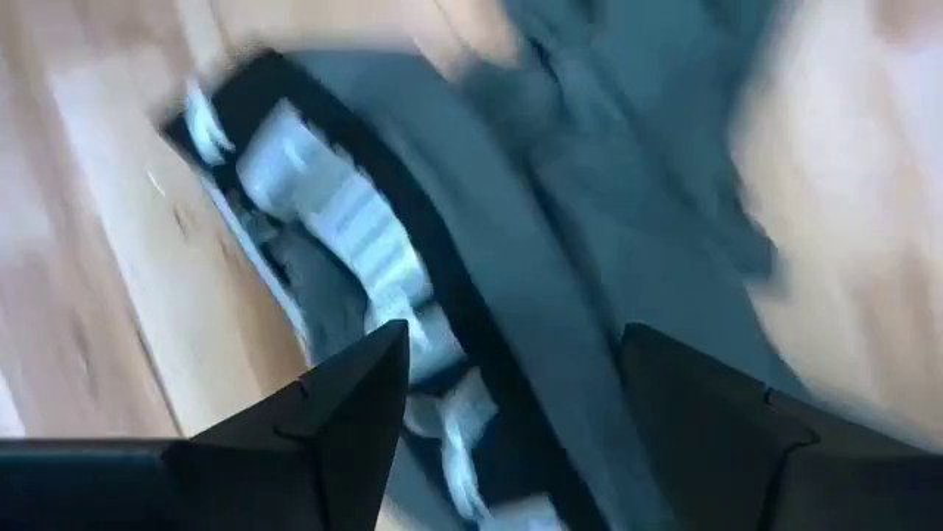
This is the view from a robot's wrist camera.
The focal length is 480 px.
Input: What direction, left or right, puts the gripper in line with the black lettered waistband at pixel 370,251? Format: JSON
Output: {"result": "left"}
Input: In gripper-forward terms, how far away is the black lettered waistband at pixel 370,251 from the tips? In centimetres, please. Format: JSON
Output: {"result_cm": 2.1}
